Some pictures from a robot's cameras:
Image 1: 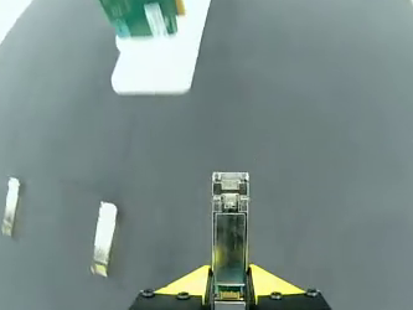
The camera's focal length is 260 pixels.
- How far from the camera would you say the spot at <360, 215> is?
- approx. 17.8 cm
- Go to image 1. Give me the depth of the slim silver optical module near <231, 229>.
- approx. 10.5 cm
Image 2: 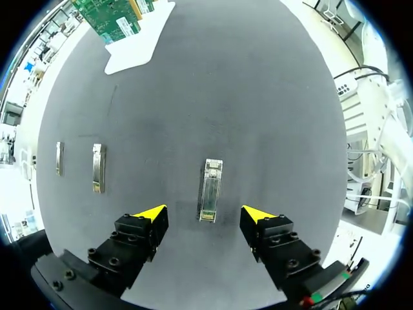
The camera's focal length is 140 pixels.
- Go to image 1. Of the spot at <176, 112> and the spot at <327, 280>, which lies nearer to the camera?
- the spot at <327, 280>
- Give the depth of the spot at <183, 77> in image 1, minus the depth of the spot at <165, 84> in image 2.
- 10.5 cm
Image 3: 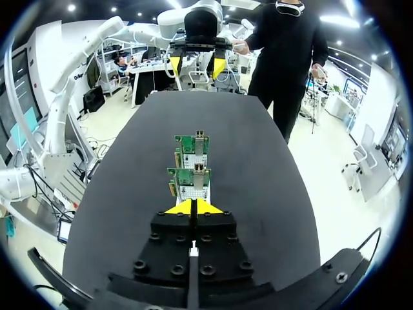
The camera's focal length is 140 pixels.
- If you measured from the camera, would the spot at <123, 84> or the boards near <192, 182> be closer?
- the boards near <192, 182>
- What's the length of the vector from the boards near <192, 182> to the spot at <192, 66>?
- approx. 268.4 cm
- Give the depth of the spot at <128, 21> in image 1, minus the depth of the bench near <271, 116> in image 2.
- 6.9 cm
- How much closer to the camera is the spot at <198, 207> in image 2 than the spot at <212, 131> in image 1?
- 9.6 cm
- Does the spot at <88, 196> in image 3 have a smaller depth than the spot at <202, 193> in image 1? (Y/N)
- N
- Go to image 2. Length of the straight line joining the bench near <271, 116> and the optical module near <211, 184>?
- approx. 9.2 cm
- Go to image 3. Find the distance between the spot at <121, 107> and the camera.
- approx. 241.0 cm
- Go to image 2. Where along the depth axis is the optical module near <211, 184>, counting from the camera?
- approx. 12.2 cm
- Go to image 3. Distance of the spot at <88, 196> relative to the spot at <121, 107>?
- approx. 267.8 cm
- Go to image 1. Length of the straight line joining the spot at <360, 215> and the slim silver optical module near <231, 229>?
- approx. 13.4 cm
